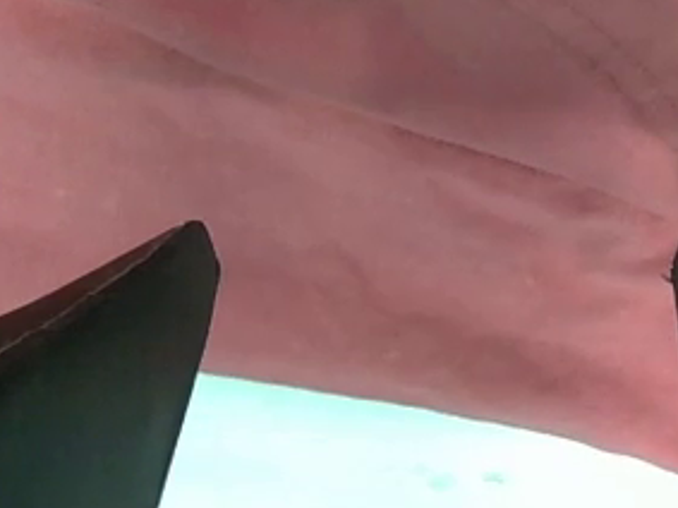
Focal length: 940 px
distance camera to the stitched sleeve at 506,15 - 6.0 inches
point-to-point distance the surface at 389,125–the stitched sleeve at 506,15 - 1.5 inches
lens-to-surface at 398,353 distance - 8.9 inches
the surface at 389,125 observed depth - 7.2 inches
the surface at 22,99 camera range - 7.6 inches
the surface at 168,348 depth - 5.2 inches
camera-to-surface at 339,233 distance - 8.1 inches
